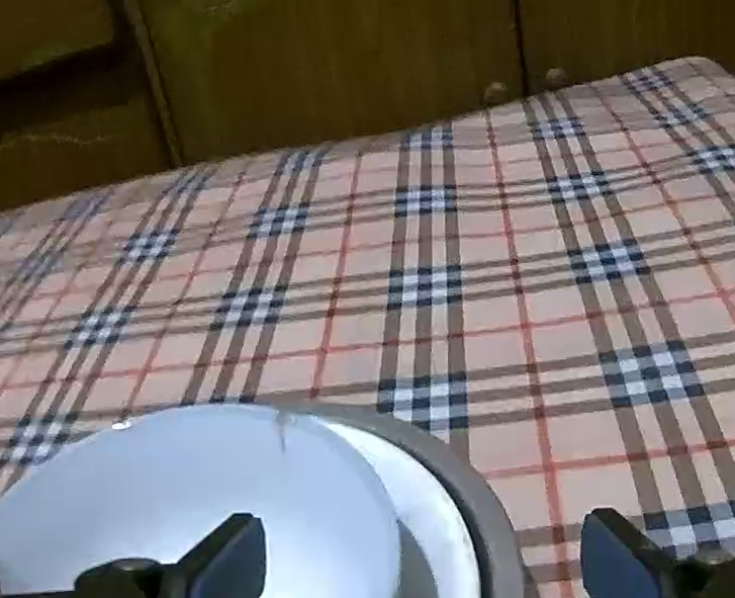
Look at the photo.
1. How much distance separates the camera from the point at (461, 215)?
About 47.3 cm
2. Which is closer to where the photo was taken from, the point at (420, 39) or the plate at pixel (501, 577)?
The plate at pixel (501, 577)
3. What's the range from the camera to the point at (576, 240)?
About 42.2 cm
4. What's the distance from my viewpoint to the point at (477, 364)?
About 34.3 cm
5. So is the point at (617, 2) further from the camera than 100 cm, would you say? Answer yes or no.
No
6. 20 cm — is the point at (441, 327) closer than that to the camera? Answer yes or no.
No
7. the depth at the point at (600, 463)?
About 27.2 cm
